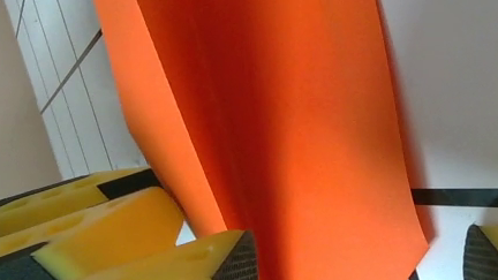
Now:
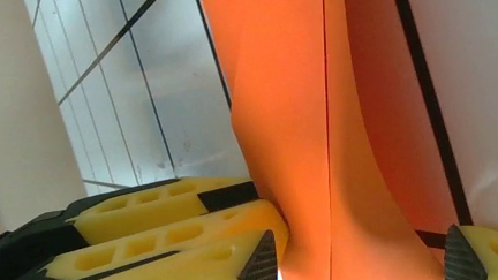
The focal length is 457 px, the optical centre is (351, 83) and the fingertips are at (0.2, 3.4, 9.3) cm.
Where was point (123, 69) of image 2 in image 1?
[101, 71]
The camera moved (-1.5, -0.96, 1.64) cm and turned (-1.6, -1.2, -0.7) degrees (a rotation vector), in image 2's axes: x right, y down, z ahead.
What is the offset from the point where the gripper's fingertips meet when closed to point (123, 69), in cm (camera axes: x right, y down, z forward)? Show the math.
Match in image 1: (101, 71)
Lens distortion: small
Without the rotation = (101, 71) rotated by (1.6, 1.2, 0.7) degrees = (113, 55)
Parallax in y = 55 − 69 = -14 px
Pixels from centre = 55 − 83 = -28 px
Depth = (focal length × move down − pixels from centre × move ahead) ÷ parallax = (457 × (-0.96) − (-28) × 1.64) ÷ (-14) = (-438.72 − (-45.92)) ÷ (-14) = -392.8 ÷ (-14) = 28.1 cm
Right of the camera = (x − centre x) × depth ÷ focal length = (123 − 351) × 28.1 ÷ 457 = -14.0 cm
Down from the camera = (y − centre y) × depth ÷ focal length = (69 − 83) × 28.1 ÷ 457 = -0.9 cm
Offset = (right, down, depth) − fingertips = (-14.0, -0.9, 28.1) − (0.2, 3.4, 9.3) = (-14.2, -4.3, 18.8) cm
Is that point where the fingertips would close? no
